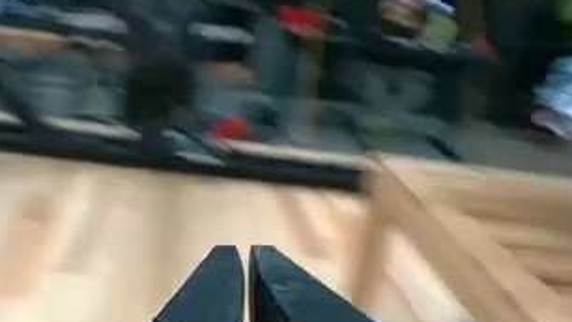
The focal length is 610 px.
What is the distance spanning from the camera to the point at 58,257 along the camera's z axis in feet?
1.707

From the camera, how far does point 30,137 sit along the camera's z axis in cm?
77.5

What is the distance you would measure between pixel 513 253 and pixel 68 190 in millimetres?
556

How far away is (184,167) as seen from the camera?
31.68 inches

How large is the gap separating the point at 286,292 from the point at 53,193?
644 mm

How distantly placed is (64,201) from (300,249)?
10.44 inches

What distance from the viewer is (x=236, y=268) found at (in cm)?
9.4

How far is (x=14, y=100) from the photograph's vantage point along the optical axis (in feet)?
2.518

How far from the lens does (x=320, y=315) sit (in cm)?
7.7

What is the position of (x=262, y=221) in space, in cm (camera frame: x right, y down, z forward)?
(-2.9, 7.1, 71.0)

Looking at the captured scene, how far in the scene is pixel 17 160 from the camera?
0.757m

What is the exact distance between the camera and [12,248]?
521 millimetres

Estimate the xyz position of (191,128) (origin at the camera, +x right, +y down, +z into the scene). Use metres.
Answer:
(-0.127, -0.043, 0.799)

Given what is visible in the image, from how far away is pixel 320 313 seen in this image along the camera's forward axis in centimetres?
7.8

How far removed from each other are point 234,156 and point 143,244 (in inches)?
11.64

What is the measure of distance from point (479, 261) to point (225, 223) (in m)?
0.473

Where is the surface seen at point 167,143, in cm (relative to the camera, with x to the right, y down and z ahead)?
(-16.0, -2.4, 79.9)

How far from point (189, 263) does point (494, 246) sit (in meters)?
0.366
